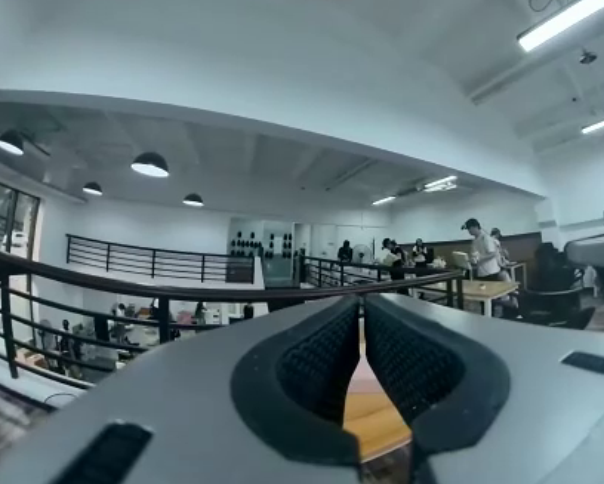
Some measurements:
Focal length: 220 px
What's the camera's distance to point (398,37)?
Answer:
The depth is 1.72 m.
please estimate depth for point (427,52)
Answer:
1.80 m from the camera.
Not the pixel distance, the real one: how far is point (427,52) from point (350,150)?
Answer:
Best guess: 1.84 m.
